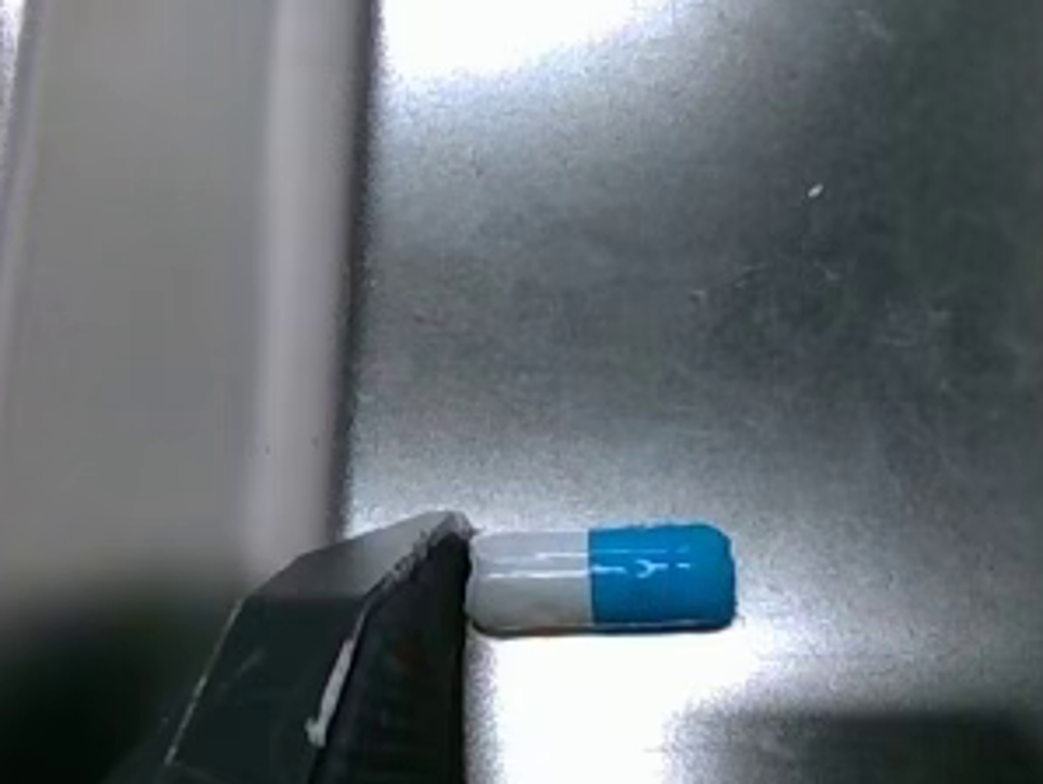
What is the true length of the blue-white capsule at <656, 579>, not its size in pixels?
It comes to about 1.9 centimetres.
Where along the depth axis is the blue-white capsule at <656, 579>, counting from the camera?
9.9 centimetres, roughly.
